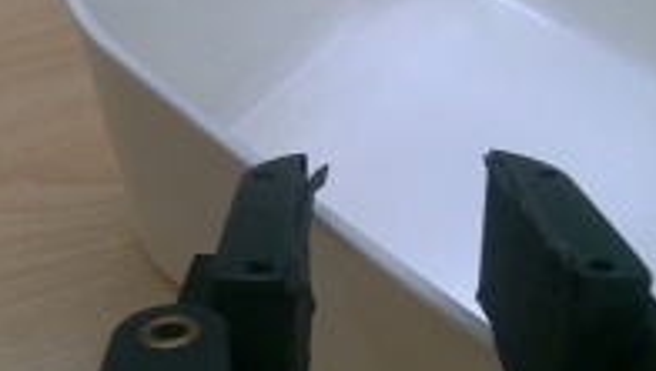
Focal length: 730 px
[request] From the camera's point of view, which is nearer: the spot at pixel [543, 95] or the spot at pixel [38, 359]?
[reply] the spot at pixel [38, 359]
[request] Need depth of the spot at pixel [617, 158] from the camera. [cm]
[reply] about 24.5 cm
[request] What depth does the camera see the spot at pixel [363, 172] at? [cm]
[reply] about 23.0 cm
